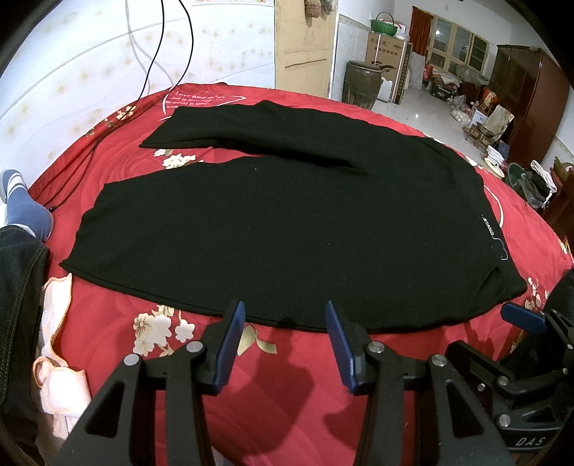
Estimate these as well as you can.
what depth is pixel [197, 212] at
Give it in inches. Return JSON.
Answer: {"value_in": 8.6}
the depth at pixel [424, 110] (inches)? Return JSON.
Answer: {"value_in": 80.6}
Pixel [99, 318] or pixel [408, 409]: which one is nearer the camera? Return JSON.
Answer: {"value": "pixel [408, 409]"}
Is pixel [281, 107] or pixel [428, 106] the nearer one? Return JSON.
Answer: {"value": "pixel [281, 107]"}
Depth to pixel [414, 291], please. Give it in inches. Return JSON.
Answer: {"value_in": 6.7}
